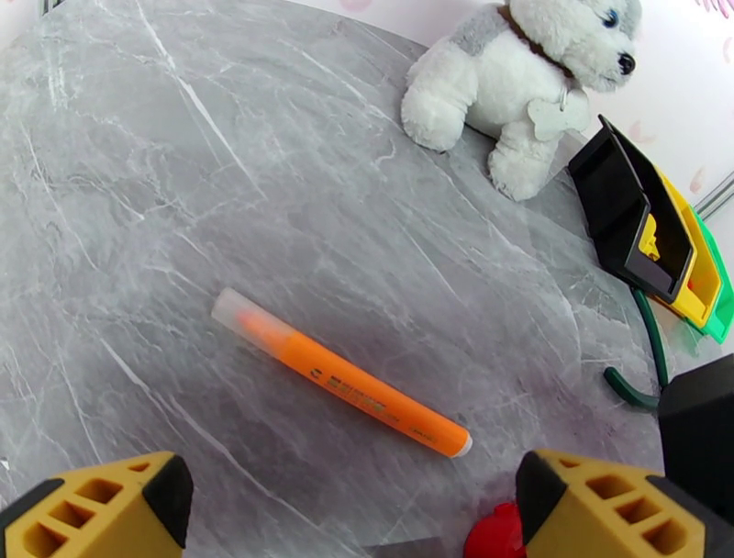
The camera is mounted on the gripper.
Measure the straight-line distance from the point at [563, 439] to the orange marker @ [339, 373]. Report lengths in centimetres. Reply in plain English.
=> Estimated: 15.7 centimetres.
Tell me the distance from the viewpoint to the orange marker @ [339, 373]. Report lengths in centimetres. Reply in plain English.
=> The depth is 15.9 centimetres.
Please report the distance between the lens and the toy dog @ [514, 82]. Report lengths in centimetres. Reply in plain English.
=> 22.4 centimetres or so.
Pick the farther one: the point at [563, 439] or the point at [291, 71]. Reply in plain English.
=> It would be the point at [291, 71].
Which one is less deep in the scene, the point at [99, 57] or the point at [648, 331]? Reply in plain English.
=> The point at [99, 57] is closest.
